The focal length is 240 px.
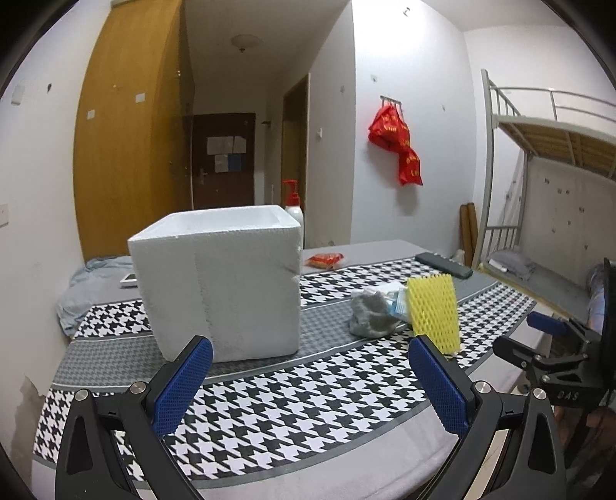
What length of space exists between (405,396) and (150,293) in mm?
291

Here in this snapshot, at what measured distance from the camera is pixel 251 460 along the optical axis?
0.147 m

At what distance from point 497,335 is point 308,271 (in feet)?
1.346

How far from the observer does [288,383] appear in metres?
0.239

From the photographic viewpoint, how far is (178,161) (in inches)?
80.12

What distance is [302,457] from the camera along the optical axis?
0.154 m

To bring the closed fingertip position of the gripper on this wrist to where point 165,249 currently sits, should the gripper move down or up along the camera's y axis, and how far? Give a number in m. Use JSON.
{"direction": "up", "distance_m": 0.052}

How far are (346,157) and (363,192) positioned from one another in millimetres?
281

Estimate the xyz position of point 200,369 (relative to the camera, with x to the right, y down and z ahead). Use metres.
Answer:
(-0.050, 0.046, 0.094)

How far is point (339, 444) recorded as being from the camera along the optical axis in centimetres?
16.7

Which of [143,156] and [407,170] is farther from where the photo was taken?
[407,170]

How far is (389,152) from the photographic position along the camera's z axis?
1.489 metres

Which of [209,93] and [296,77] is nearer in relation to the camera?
[296,77]

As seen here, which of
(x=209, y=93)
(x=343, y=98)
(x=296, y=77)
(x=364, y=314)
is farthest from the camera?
(x=209, y=93)

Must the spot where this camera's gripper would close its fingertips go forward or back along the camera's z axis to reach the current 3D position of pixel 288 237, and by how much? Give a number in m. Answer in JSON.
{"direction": "forward", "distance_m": 0.094}

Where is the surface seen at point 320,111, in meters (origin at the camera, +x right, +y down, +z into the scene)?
(0.092, -1.336, 1.706)

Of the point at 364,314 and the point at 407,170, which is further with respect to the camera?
the point at 407,170

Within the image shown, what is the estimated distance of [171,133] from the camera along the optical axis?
153.4 centimetres

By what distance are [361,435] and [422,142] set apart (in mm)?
2010

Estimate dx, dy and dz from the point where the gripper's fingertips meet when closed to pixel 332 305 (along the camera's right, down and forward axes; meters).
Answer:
(0.038, 0.030, 0.265)

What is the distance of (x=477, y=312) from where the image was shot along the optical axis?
1.186ft

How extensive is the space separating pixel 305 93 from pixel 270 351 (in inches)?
96.12

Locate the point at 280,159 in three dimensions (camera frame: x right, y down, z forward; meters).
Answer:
(-0.363, -1.357, 2.749)

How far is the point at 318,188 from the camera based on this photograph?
1.971m

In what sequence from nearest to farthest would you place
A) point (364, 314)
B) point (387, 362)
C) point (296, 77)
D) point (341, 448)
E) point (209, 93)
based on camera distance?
point (341, 448), point (387, 362), point (364, 314), point (296, 77), point (209, 93)

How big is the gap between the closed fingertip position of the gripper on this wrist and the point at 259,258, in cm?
11.3

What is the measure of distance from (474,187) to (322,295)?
8.366 ft
